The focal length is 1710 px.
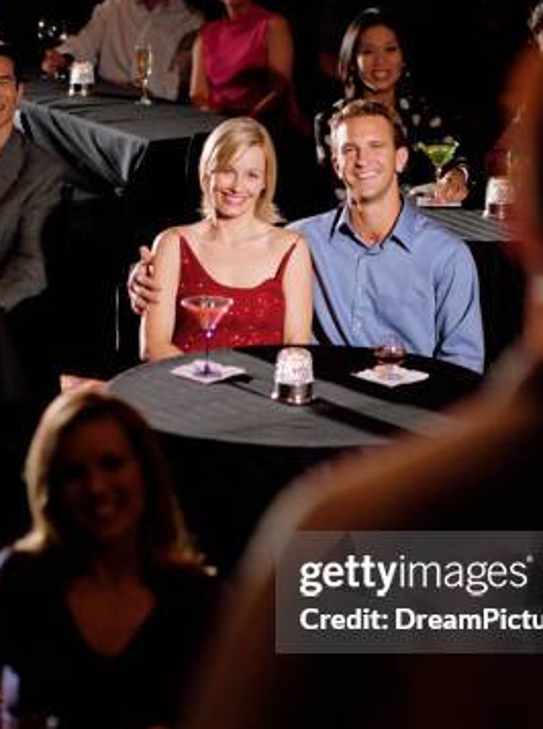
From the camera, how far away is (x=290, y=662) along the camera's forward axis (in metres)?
0.85

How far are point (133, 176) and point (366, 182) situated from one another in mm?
2314

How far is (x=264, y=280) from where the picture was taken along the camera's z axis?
460cm

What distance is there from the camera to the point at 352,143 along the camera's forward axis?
14.8 ft

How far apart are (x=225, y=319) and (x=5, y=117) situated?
4.28 ft

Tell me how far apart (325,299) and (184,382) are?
84 centimetres

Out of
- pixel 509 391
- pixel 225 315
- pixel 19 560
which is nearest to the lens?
pixel 509 391

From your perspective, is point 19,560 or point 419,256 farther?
point 419,256

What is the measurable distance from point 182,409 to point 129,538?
1.02 metres

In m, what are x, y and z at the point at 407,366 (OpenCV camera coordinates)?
(0.33, 0.00, 4.17)

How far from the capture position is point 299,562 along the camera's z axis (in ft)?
2.98

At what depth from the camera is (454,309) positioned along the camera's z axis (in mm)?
4603

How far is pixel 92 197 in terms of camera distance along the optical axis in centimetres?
686

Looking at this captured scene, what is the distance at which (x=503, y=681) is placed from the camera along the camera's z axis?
833 millimetres

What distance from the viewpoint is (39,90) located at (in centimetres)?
783

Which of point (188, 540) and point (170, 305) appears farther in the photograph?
point (170, 305)

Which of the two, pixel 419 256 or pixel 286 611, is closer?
pixel 286 611

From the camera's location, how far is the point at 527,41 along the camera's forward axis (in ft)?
24.8

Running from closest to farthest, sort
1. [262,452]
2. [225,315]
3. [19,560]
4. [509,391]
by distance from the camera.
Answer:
[509,391], [19,560], [262,452], [225,315]

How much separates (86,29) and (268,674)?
7.68 m

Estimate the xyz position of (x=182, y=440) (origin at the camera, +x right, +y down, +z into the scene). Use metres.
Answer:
(-0.19, 0.16, 3.64)

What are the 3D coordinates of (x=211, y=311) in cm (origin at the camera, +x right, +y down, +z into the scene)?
(-14, -13, 409)

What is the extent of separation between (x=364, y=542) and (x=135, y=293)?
12.4 ft
